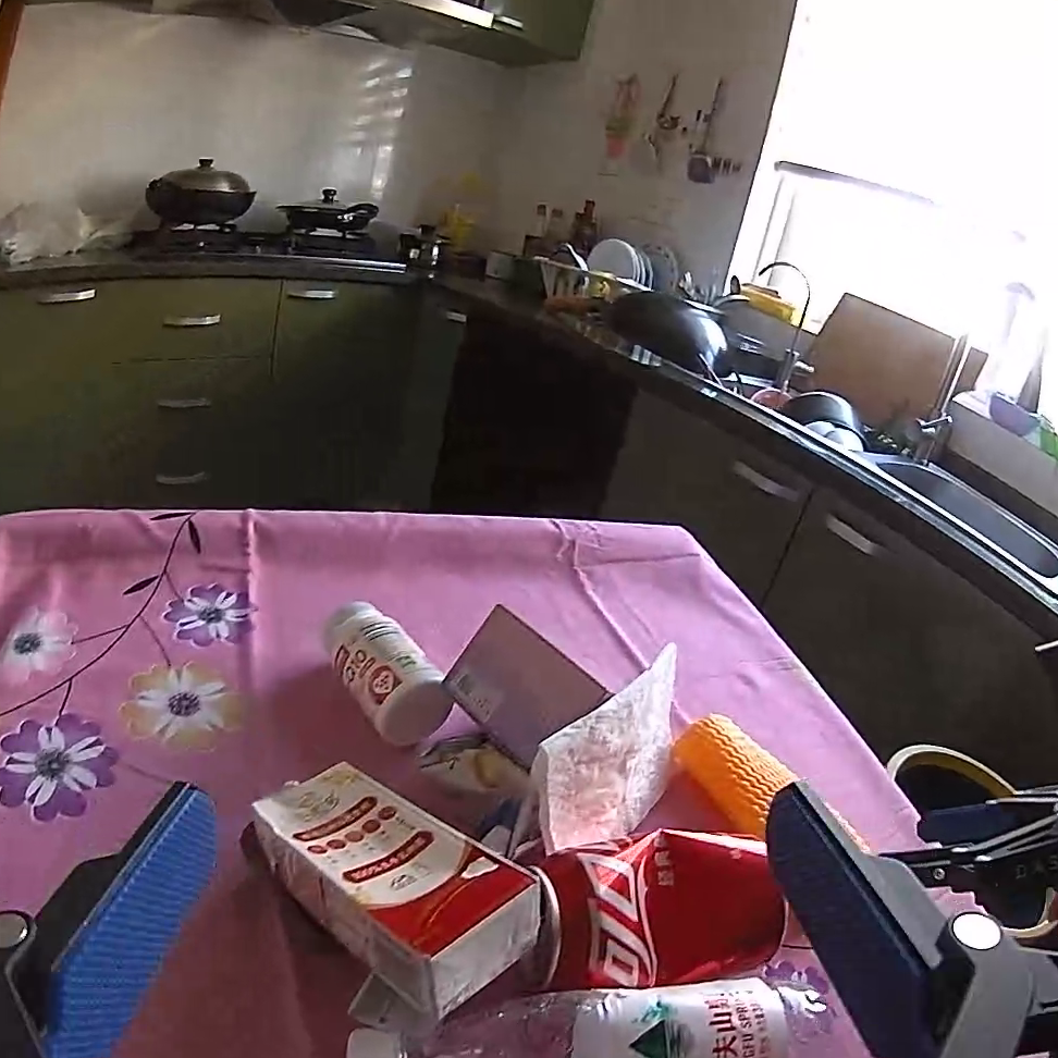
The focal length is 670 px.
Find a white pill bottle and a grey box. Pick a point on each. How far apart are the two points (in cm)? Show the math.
White pill bottle: pixel (382, 672), depth ≈ 34.3 cm
Grey box: pixel (524, 683), depth ≈ 31.8 cm
Offset in the image plane ≈ 7.2 cm
Depth offset = 34.3 − 31.8 = 2.5 cm
Distance = √(offset in the image plane² + depth offset²) = √(7.2² + 2.5²) = 7.6 cm
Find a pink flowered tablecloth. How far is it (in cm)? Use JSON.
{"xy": [322, 568], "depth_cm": 47.9}
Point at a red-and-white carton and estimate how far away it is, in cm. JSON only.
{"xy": [398, 889], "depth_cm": 21.1}
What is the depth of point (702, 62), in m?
1.346
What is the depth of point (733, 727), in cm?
37.7
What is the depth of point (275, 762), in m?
0.328
